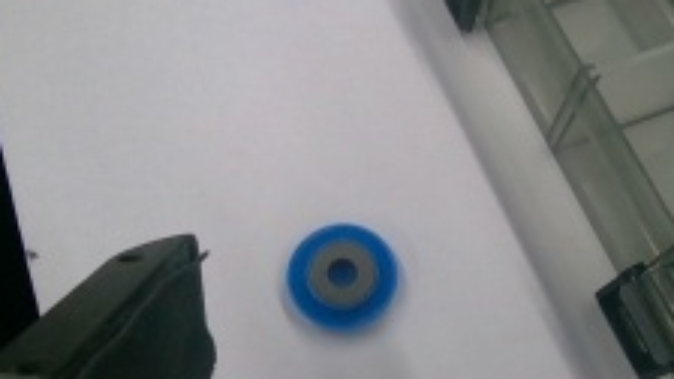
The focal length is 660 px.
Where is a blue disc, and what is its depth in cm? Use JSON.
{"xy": [341, 278], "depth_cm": 17.3}
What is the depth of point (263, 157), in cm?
19.0
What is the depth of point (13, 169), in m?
0.184
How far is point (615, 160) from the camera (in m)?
0.157
